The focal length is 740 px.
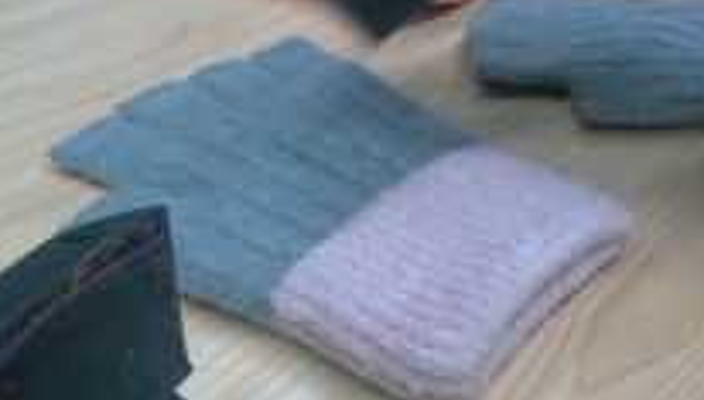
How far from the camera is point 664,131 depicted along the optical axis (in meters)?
0.237

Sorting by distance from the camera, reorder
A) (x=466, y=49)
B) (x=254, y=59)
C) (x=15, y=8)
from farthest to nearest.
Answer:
(x=15, y=8), (x=466, y=49), (x=254, y=59)

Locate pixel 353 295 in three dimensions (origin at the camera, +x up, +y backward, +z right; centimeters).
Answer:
(-2.1, -16.8, 0.1)

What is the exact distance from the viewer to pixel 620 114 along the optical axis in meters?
0.236

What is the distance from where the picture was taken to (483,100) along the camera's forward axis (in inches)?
10.18

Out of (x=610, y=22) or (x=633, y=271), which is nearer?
(x=633, y=271)

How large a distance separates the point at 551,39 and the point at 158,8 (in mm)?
169

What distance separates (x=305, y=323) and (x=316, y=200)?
0.134ft

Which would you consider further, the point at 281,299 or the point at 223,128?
the point at 223,128

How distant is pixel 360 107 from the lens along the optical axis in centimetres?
23.5

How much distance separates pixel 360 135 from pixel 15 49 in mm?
161

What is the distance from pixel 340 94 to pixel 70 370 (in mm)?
175

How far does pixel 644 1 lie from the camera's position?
298 millimetres

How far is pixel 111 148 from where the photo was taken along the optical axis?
9.15 inches

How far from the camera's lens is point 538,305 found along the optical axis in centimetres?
16.6

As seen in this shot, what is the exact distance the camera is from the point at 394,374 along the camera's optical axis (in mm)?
154

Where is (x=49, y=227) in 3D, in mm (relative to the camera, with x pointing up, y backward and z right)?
(-8, -216, -80)

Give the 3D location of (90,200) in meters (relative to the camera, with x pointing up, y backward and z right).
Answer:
(0.000, -0.224, -0.072)

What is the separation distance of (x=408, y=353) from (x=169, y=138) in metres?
0.113

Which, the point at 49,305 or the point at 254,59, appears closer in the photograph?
the point at 49,305

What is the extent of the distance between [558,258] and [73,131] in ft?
0.545

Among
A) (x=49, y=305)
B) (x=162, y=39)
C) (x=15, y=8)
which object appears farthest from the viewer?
(x=15, y=8)

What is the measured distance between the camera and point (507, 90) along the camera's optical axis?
0.264 meters
